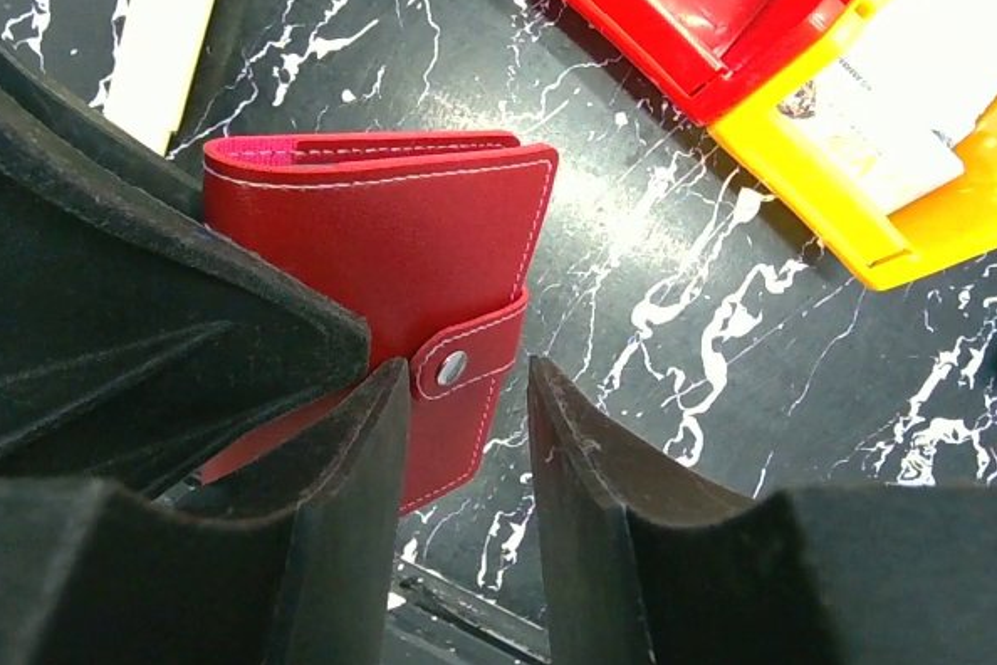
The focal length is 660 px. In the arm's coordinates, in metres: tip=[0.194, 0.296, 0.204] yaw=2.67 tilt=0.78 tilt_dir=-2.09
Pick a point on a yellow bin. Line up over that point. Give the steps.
Yellow bin: pixel (960, 222)
Spot straight below the gripper: (466, 370)
Error right in the picture ≈ 0.225 m
Error up in the picture ≈ 0.037 m
Picture right, in the arm's axes = (cos(yaw), sin(yaw)) = (cos(2.67), sin(2.67)) = (-0.891, 0.454)
Picture up, in the arm's axes = (-sin(yaw), cos(yaw)) = (-0.454, -0.891)
Move = error right × picture right + error up × picture up = 0.225 × (-0.891, 0.454) + 0.037 × (-0.454, -0.891) = (-0.217, 0.069) m
Goal = tip + move = (0.194, 0.296) + (-0.217, 0.069) = (-0.023, 0.365) m
Length of the move = √((-0.217)² + 0.069²) = 0.228 m
Lined up before the move (within 0.02 m)? 0.228 ≥ 0.02, so no
